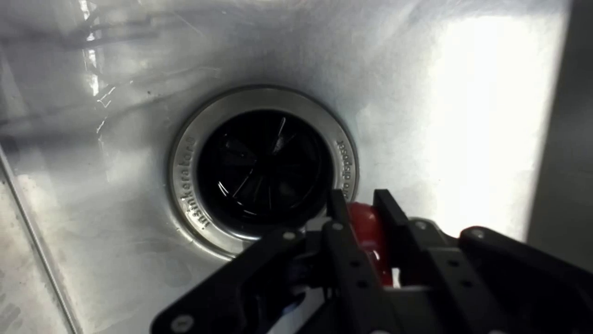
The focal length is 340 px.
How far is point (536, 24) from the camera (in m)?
0.19
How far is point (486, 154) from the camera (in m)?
0.22
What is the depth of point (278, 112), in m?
0.20
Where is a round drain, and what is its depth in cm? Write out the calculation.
Pixel: (262, 157)
Edges: (174, 200), (341, 127)
Apparent size = sqrt((341 - 174)^2 + (200 - 127)^2) = 182 px
Actual size: about 11.1 cm
Depth = focal length * actual size / apparent size = 340 * 11.1 / 182 = 20.7 cm
